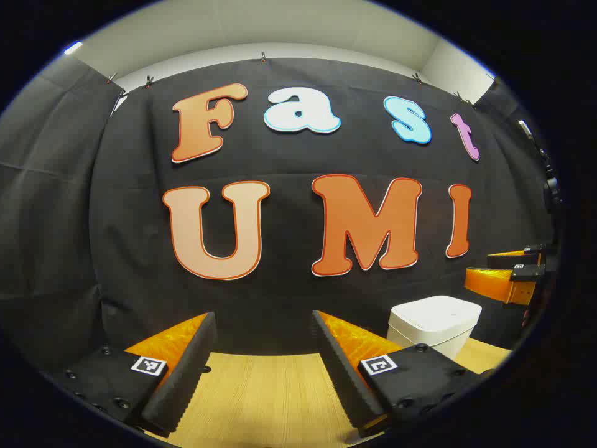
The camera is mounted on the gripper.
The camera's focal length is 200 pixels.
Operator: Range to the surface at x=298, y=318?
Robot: ~559 millimetres
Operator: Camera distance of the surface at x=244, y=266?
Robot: ~524 millimetres
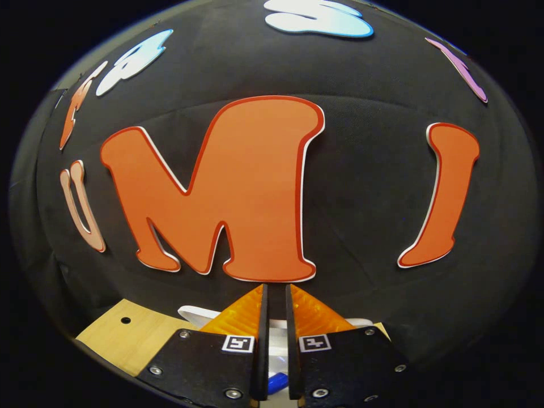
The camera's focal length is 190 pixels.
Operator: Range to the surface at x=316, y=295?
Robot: ~277 millimetres
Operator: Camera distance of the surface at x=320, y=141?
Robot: ~190 millimetres
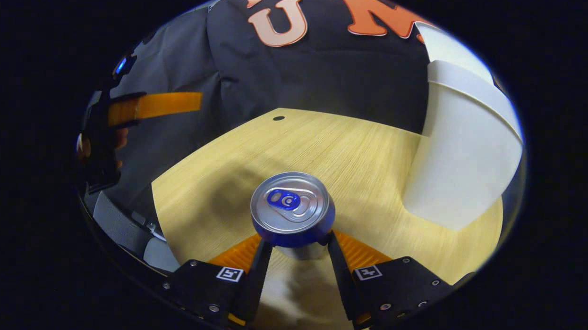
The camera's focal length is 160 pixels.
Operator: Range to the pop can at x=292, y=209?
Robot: ~96 millimetres
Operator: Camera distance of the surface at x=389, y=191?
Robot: ~223 millimetres
